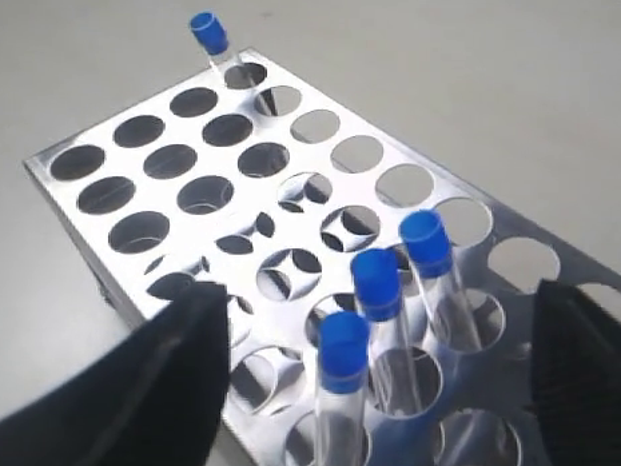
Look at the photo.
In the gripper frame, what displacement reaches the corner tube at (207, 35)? Left by 2.8 in / up by 0.8 in / forward by 6.7 in
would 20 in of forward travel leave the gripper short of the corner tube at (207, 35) No
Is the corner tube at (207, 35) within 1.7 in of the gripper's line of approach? No
